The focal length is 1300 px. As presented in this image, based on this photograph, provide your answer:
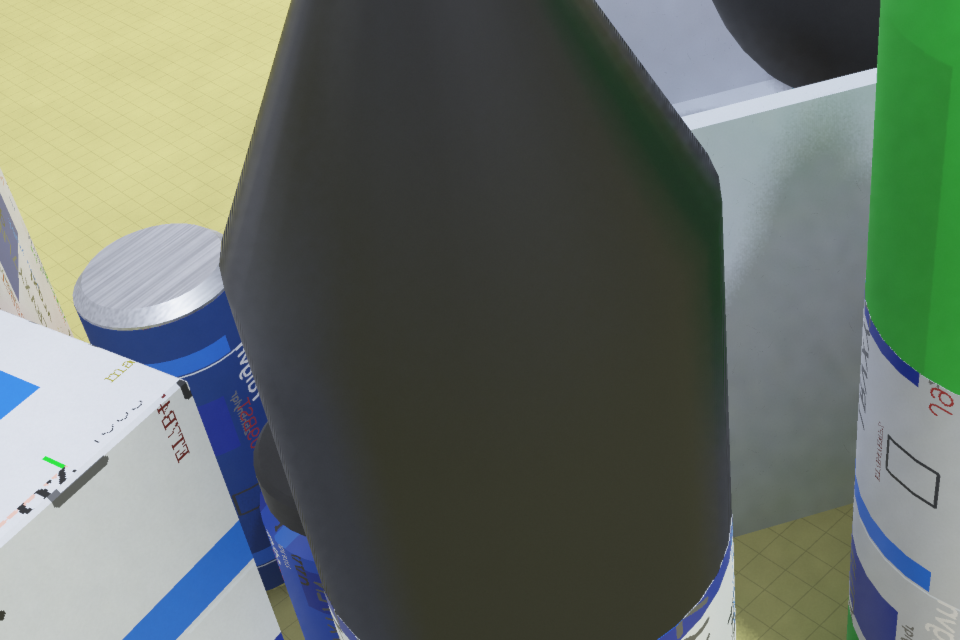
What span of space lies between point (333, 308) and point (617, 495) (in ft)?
0.191

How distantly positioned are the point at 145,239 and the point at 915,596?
0.255 meters

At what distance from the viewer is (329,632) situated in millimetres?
391

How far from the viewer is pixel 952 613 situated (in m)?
0.324

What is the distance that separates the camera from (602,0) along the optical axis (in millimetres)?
651

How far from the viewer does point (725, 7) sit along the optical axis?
47.5 cm

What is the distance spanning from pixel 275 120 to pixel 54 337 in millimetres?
74

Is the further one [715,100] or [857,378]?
[715,100]

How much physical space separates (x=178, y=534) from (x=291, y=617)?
0.233 m

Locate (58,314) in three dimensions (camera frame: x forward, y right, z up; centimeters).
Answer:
(56.0, -18.2, 0.2)

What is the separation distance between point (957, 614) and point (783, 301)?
114 mm

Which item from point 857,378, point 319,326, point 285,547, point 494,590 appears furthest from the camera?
point 857,378

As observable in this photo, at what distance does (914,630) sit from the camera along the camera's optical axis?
339 mm

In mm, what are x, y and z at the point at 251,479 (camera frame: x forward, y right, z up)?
(436, -77, -54)

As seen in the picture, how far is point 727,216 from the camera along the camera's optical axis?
0.377 metres

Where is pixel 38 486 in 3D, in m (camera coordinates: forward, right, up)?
(0.213, -0.073, -0.027)

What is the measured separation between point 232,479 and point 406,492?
23.3 centimetres

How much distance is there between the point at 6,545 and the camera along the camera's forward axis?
205 mm

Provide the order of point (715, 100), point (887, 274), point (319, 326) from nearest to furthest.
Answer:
point (319, 326)
point (887, 274)
point (715, 100)

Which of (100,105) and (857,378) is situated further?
(100,105)

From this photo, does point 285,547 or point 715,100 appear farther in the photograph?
point 715,100

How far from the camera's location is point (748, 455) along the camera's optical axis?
438 millimetres

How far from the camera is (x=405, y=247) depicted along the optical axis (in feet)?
0.624
